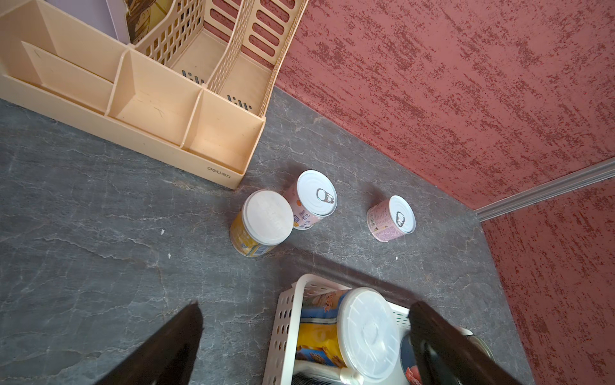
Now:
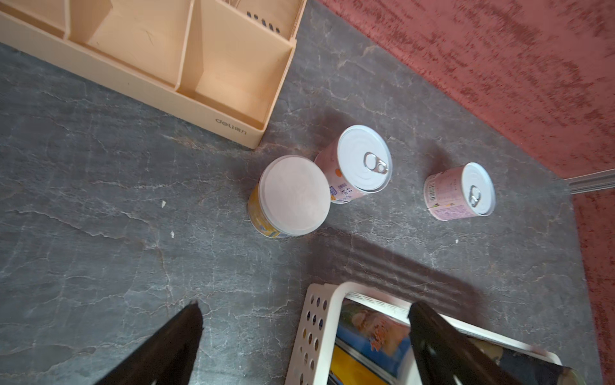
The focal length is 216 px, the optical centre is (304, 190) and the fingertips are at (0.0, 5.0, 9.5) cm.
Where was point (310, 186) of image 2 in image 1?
[279, 210]
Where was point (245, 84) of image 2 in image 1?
[227, 144]
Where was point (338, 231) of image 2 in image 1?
[302, 251]
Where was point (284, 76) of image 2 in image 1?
[258, 139]
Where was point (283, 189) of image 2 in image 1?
[260, 211]
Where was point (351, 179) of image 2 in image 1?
[308, 206]
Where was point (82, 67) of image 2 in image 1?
[108, 133]
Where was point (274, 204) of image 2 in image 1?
[253, 222]
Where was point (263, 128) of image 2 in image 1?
[243, 173]
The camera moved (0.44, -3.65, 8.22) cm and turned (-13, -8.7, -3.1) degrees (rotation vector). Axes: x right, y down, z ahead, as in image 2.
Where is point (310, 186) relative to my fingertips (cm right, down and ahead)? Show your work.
Same point in image 1: (279, 210)
Lens distortion: small, but non-square pixels can throw off triangulation
Depth ≈ 19.2 cm
Right of the camera = (x - centre x) × depth / focal length = (310 - 304) × 19.2 / 216 = 0.5 cm
Down from the camera = (y - centre y) × depth / focal length = (186 - 190) × 19.2 / 216 = -0.4 cm
From the fingertips = (right, down, depth) - fingertips = (0.5, -0.4, 19.2) - (0.0, 5.0, 9.5) = (0.5, -5.4, 9.7) cm
Is that point where the fingertips would close? no
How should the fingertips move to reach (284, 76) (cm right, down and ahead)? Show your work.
Same point in image 1: (258, 139)
Lens distortion: small, but non-square pixels can throw off triangulation
Depth ≈ 19.7 cm
Right of the camera ≈ -1.9 cm
Down from the camera ≈ -9.8 cm
From the fingertips = (right, down, depth) - fingertips = (-1.9, -9.8, 19.7) - (0.0, 5.0, 9.5) = (-1.9, -14.8, 10.2) cm
Is that point where the fingertips would close? no
